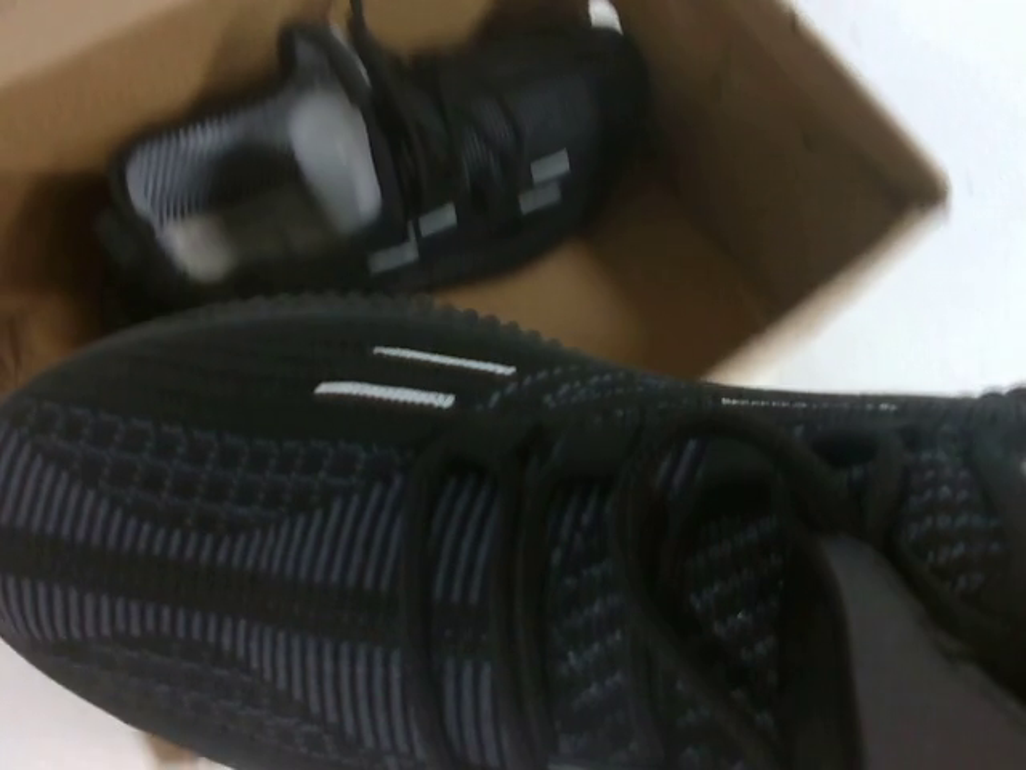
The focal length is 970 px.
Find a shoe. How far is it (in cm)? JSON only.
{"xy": [382, 172], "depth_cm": 36.5}
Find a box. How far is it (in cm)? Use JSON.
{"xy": [771, 185], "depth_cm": 38.7}
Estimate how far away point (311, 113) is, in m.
0.36
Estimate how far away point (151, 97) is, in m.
0.35
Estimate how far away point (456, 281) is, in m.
0.41
